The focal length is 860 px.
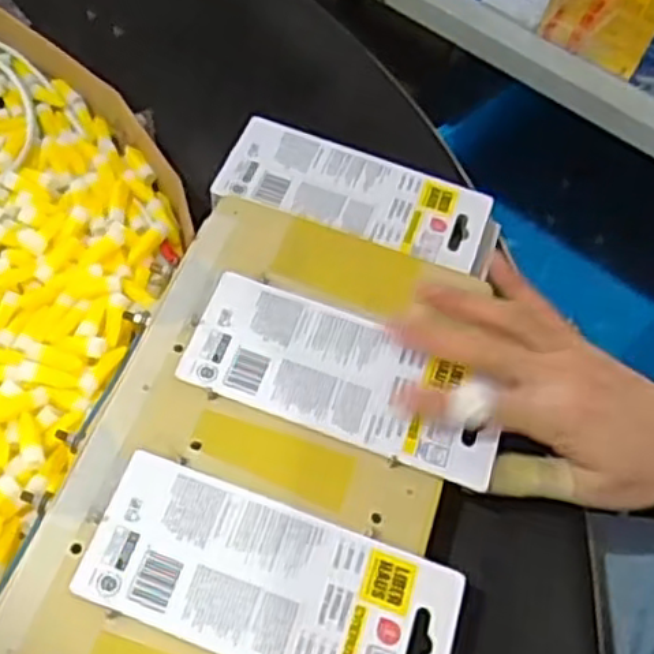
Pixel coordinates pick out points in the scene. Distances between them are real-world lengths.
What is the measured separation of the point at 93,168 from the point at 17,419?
0.554 ft

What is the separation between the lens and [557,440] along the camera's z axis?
41.4 cm

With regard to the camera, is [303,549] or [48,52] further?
[48,52]

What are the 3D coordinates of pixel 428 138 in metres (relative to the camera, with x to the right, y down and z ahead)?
(0.068, -0.130, 0.593)

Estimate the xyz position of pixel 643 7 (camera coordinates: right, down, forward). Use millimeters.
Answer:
(207, -211, 574)

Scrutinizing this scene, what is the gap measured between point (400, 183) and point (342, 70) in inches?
5.63

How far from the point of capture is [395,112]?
0.604 m

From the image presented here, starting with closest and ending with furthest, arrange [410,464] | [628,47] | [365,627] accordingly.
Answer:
[365,627]
[410,464]
[628,47]

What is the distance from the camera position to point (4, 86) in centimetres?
54.5

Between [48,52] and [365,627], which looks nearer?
[365,627]

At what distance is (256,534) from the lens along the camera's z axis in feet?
1.293

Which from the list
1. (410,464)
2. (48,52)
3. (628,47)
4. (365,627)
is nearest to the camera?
(365,627)

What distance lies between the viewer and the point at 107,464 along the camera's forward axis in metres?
0.399

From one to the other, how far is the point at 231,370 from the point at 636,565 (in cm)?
26.1

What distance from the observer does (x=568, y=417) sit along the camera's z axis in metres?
0.411

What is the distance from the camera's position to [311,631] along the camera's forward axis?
0.376 metres

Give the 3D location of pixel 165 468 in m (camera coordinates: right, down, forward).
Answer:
(-0.075, 0.065, 0.401)

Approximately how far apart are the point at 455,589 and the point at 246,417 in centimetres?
12.0

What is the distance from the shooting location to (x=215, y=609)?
1.229ft

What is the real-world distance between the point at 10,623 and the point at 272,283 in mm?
205

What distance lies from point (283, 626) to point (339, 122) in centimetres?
35.7

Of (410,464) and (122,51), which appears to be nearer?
(410,464)

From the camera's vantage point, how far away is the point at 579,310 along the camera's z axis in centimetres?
88.6
